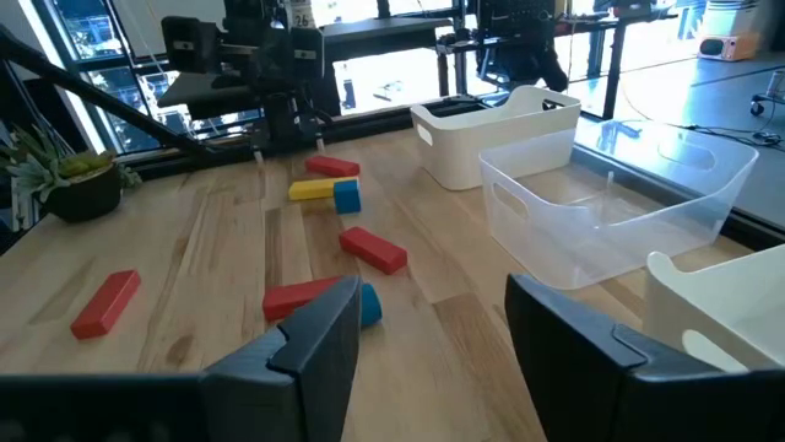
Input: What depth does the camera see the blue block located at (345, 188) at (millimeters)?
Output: 474 millimeters
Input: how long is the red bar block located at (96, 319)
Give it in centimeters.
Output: 7.8 centimeters
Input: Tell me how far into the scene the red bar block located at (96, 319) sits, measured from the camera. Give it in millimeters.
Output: 332 millimeters
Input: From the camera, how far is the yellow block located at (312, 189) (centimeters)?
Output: 51.5 centimeters
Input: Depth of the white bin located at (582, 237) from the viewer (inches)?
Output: 11.5 inches
